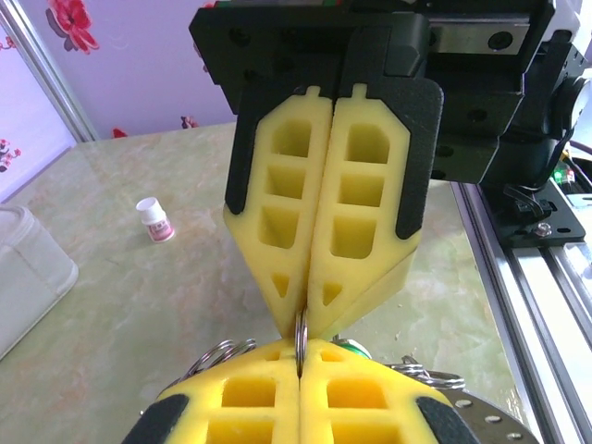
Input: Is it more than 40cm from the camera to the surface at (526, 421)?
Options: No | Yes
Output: No
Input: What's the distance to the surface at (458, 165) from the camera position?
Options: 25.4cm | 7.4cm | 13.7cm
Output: 13.7cm
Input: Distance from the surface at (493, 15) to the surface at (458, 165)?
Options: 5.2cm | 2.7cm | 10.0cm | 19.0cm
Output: 5.2cm
